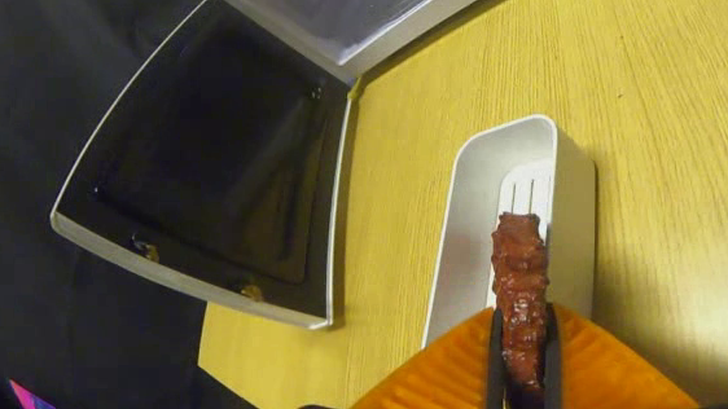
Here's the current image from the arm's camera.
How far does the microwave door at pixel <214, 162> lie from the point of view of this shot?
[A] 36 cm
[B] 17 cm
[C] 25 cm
A

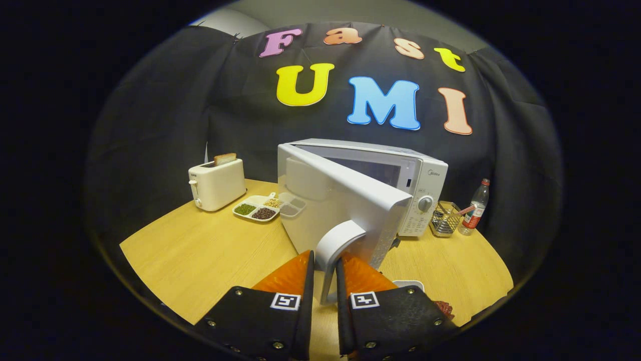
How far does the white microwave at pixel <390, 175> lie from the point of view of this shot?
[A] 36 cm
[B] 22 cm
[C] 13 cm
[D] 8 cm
A

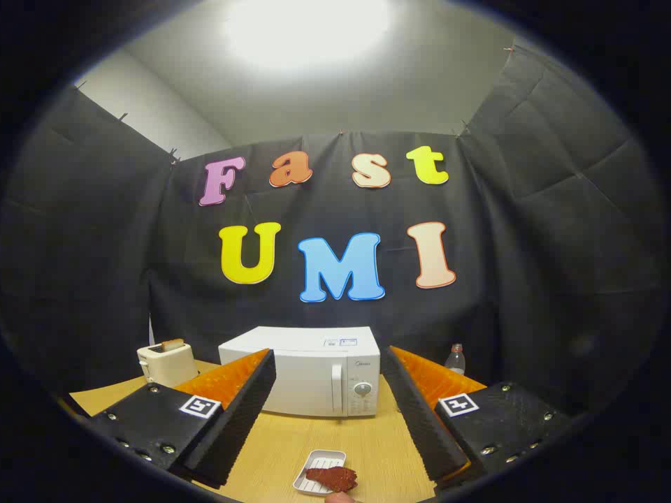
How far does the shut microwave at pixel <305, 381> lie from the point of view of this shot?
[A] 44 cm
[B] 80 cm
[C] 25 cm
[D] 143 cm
A

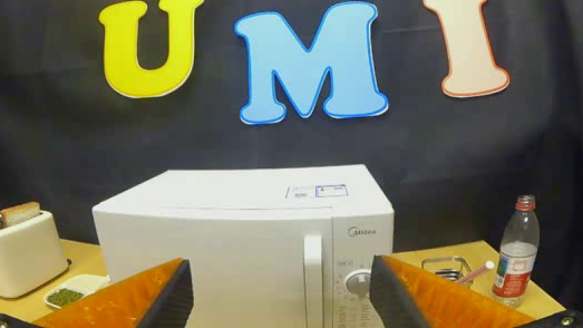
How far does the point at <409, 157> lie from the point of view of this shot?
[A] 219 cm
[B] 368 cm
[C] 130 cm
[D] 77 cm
D

